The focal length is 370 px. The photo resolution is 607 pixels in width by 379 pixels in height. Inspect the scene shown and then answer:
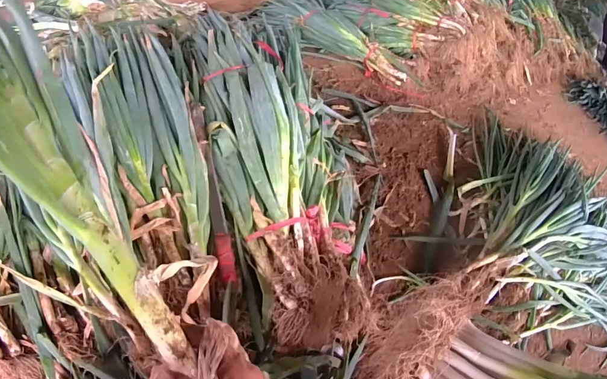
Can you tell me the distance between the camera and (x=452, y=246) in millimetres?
1147

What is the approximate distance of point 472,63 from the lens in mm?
1733

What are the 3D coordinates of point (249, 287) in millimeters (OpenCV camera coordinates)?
(-116, 222, 806)

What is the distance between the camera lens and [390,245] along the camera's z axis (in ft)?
3.793

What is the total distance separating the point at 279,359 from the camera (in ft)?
2.446

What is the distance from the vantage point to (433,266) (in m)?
1.108

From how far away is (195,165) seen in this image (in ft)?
2.692

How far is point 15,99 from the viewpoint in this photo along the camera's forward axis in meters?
0.236

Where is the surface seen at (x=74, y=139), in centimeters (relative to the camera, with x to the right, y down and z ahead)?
(-17.5, -4.1, 24.4)

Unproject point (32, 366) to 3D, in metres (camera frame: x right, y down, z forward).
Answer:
(-0.592, 0.421, 0.605)

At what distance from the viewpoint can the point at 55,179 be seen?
0.697ft

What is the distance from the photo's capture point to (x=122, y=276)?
212 millimetres
